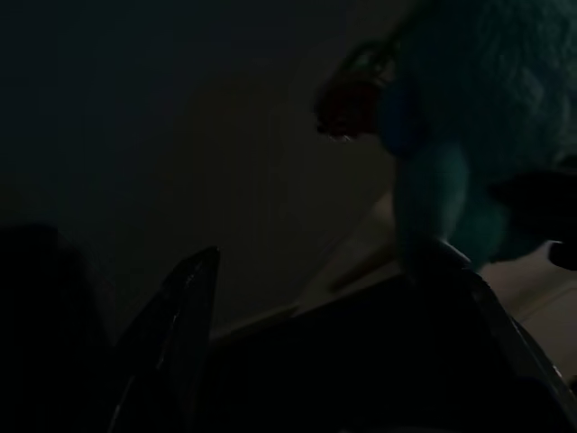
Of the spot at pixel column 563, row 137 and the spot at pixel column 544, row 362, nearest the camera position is the spot at pixel column 544, row 362.
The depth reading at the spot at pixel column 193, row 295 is 9 centimetres.
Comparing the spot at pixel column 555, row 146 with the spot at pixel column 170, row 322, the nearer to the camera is the spot at pixel column 170, row 322.
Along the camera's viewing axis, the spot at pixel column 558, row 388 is 6 centimetres out.
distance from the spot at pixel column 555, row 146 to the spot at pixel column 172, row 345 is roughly 14 centimetres
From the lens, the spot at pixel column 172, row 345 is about 7 centimetres away.
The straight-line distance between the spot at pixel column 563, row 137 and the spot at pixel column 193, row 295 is 13 centimetres.
